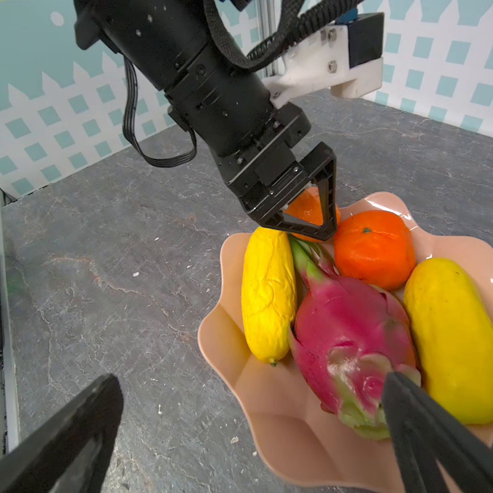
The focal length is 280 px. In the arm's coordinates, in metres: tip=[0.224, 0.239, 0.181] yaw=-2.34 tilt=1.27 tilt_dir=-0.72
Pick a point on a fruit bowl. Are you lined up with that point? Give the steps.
Fruit bowl: at (312, 450)
Spot straight below the gripper: (273, 455)
Gap right in the picture: about 0.025 m
Gap up in the picture: about 0.005 m
Picture right, in the arm's axes = (cos(yaw), sin(yaw)) = (cos(-2.34), sin(-2.34)) = (-0.696, -0.718)
Picture up, in the arm's axes = (-sin(yaw), cos(yaw)) = (0.718, -0.696)
Move = gap right * picture right + gap up * picture up = 0.025 * (-0.696, -0.718) + 0.005 * (0.718, -0.696) = (-0.014, -0.021) m
New position = tip + move = (0.224, 0.239) + (-0.014, -0.021) = (0.210, 0.218) m
Length of the move = sqrt((-0.014)^2 + (-0.021)^2) = 0.025 m
Lined up (within 0.02 m)? 0.025 >= 0.02, so no
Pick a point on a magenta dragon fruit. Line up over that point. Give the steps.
Magenta dragon fruit: at (350, 341)
Spot straight below the gripper: (273, 455)
Gap right in the picture: about 0.055 m
Gap up in the picture: about 0.049 m
Picture right, in the arm's axes = (cos(yaw), sin(yaw)) = (cos(-2.34), sin(-2.34)) = (-0.696, -0.718)
Picture up, in the arm's axes = (-sin(yaw), cos(yaw)) = (0.718, -0.696)
Move = gap right * picture right + gap up * picture up = 0.055 * (-0.696, -0.718) + 0.049 * (0.718, -0.696) = (-0.003, -0.074) m
New position = tip + move = (0.224, 0.239) + (-0.003, -0.074) = (0.221, 0.165) m
Length of the move = sqrt((-0.003)^2 + (-0.074)^2) = 0.074 m
Lined up already (within 0.02 m)? 0.074 >= 0.02, so no
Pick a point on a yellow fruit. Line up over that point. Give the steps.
Yellow fruit: at (454, 334)
Spot straight below the gripper: (273, 455)
Gap right in the picture: about 0.124 m
Gap up in the picture: about 0.053 m
Picture right, in the arm's axes = (cos(yaw), sin(yaw)) = (cos(-2.34), sin(-2.34)) = (-0.696, -0.718)
Picture up, in the arm's axes = (-sin(yaw), cos(yaw)) = (0.718, -0.696)
Move = gap right * picture right + gap up * picture up = 0.124 * (-0.696, -0.718) + 0.053 * (0.718, -0.696) = (-0.048, -0.126) m
New position = tip + move = (0.224, 0.239) + (-0.048, -0.126) = (0.176, 0.113) m
Length of the move = sqrt((-0.048)^2 + (-0.126)^2) = 0.135 m
Lined up already (within 0.02 m)? 0.135 >= 0.02, so no
